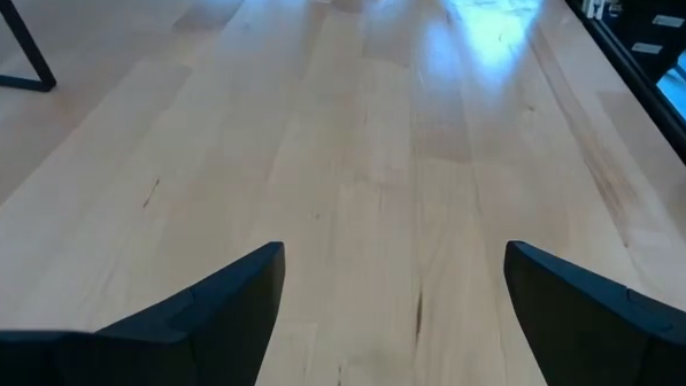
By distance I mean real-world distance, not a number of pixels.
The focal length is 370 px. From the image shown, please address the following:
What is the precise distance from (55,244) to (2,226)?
32 millimetres

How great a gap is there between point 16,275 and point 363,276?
0.172 m

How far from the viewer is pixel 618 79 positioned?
38.2cm

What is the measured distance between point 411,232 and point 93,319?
16.9 centimetres

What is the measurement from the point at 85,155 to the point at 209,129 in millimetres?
78

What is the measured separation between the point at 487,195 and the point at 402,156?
65mm

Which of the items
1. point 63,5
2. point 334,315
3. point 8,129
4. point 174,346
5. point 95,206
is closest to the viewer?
point 174,346

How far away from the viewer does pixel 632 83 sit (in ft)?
1.247

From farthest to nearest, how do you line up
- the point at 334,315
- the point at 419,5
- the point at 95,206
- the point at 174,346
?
the point at 419,5 → the point at 95,206 → the point at 334,315 → the point at 174,346

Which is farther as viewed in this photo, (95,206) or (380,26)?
(380,26)

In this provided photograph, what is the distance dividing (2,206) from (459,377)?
25.9 centimetres

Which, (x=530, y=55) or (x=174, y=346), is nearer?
(x=174, y=346)

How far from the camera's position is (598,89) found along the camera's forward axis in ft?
1.197

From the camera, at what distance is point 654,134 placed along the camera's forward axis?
1.050 feet

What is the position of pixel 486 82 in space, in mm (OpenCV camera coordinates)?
(137, -106, 350)

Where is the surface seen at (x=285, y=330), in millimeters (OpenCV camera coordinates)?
(-27, 66, 180)

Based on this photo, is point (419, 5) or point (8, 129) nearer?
point (8, 129)

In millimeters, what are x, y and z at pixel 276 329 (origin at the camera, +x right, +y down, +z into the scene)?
(-32, 66, 180)

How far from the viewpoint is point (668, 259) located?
229 millimetres

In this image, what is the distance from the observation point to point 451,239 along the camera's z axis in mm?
224

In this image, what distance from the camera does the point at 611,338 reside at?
6.4cm

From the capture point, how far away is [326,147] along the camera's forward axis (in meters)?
0.268

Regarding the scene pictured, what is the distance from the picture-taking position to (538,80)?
36.3 cm
